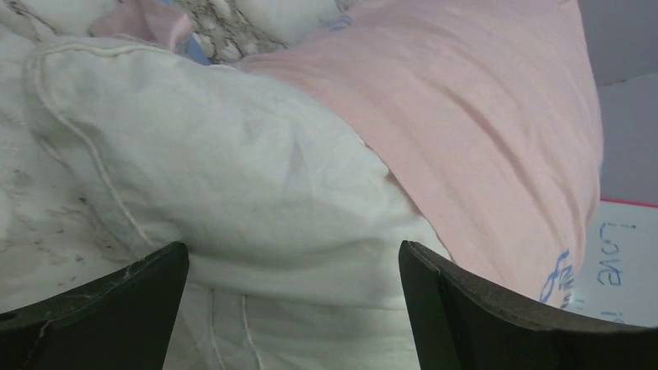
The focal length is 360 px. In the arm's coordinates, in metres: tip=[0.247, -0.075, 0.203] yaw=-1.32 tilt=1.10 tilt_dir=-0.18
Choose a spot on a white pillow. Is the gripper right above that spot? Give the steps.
White pillow: pixel (217, 164)
Spot straight below the gripper: (295, 249)
Offset right in the picture ≈ -0.031 m
Offset up in the picture ≈ 0.034 m
Picture right, in the arm's axes = (cos(yaw), sin(yaw)) = (cos(-1.32), sin(-1.32)) = (0.248, -0.969)
Picture up, in the arm's axes = (-sin(yaw), cos(yaw)) = (0.969, 0.248)
Move = offset right × picture right + offset up × picture up = -0.031 × (0.248, -0.969) + 0.034 × (0.969, 0.248) = (0.025, 0.038) m
Target = tip + move = (0.247, -0.075) + (0.025, 0.038) = (0.272, -0.037) m
Distance to move = √(0.025² + 0.038²) = 0.045 m
Lined up (within 0.02 m)? 0.045 ≥ 0.02, so no
